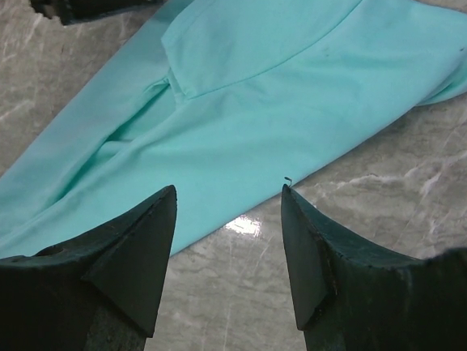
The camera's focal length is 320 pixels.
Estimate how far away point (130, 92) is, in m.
0.336
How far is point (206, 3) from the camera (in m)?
0.299
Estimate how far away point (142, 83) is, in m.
0.330
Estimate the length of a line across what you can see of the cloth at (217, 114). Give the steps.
Real span ≈ 21.9 cm
Edge pixels: (160, 9), (264, 200)
Apparent span = √((264 - 160)² + (200 - 9)²) = 217 px
